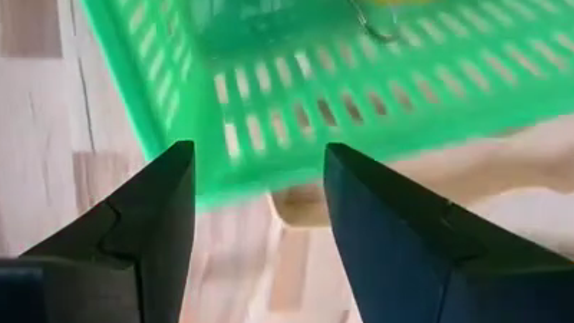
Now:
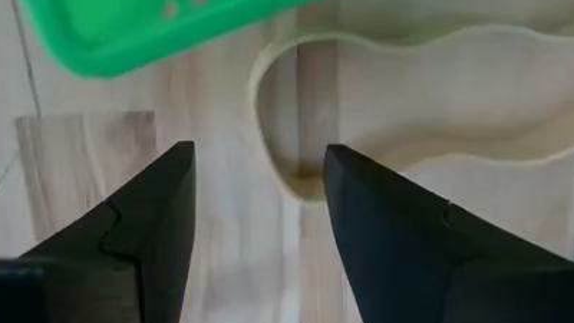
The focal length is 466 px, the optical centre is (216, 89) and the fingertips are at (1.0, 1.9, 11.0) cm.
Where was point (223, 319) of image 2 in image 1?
[214, 285]
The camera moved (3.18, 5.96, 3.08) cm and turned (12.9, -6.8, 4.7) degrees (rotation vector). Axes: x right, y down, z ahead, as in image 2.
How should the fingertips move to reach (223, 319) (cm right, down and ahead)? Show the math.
In image 1: (214, 285)
Lens distortion: small
Corrected for the turn = (214, 285) rotated by (-12.9, 6.8, -4.7) degrees = (296, 424)
Shift in y = 424 - 319 = 105 px
Pixels from centre = 424 - 89 = 335 px
Depth = (focal length · move down - pixels from centre · move ahead) / shift = (466 · 5.96 - 335 · 3.08) / 105 = (2777.36 - 1031.8) / 105 = 1745.56 / 105 = 16.6 cm
Right of the camera = (x - centre x) · depth / focal length = (223 - 216) · 16.6 / 466 = 0.2 cm
Down from the camera = (y - centre y) · depth / focal length = (319 - 89) · 16.6 / 466 = 8.2 cm
From the fingertips = (right, down, depth) - fingertips = (0.2, 8.2, 16.6) - (1.0, 1.9, 11.0) = (-0.8, 6.3, 5.6) cm
Is that point where the fingertips would close? no
